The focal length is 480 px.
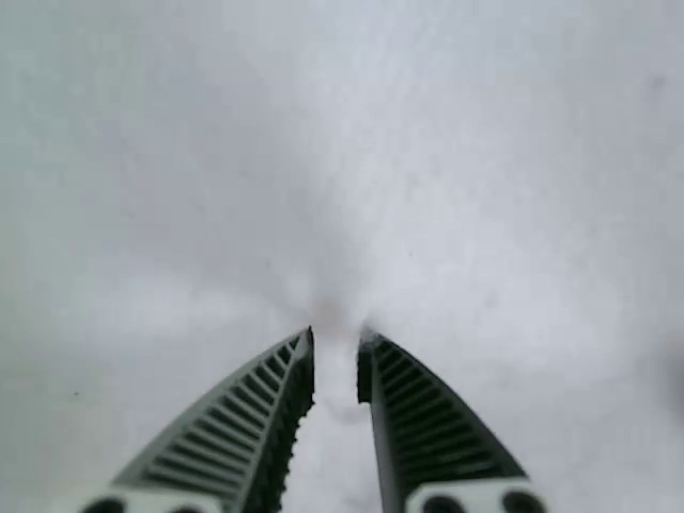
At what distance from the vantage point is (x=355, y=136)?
12.9cm

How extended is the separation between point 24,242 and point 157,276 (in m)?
0.04

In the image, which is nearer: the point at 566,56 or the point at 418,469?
the point at 418,469

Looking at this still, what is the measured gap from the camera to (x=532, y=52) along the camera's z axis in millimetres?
127

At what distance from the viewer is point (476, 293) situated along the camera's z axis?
13.8cm

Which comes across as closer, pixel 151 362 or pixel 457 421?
pixel 457 421

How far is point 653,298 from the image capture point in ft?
0.46

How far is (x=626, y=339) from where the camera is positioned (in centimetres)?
14.1

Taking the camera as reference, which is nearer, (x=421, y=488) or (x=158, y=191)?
(x=421, y=488)

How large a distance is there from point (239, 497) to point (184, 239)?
0.247ft

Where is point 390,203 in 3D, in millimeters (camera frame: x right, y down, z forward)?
(13, -15, 133)

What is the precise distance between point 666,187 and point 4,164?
17.9cm

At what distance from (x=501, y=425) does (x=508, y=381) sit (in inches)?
0.56

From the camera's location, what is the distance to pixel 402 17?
0.408 feet

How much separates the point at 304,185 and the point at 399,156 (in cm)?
2.7

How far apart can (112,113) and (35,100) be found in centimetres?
2.0

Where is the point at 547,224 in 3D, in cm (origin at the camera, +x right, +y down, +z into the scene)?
(5.7, -0.9, 13.5)

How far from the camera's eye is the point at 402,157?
13.1 cm

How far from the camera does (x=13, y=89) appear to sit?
0.13m

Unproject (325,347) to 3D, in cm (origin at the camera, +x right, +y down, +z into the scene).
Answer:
(-0.5, 2.6, 14.0)

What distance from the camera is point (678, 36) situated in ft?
0.41
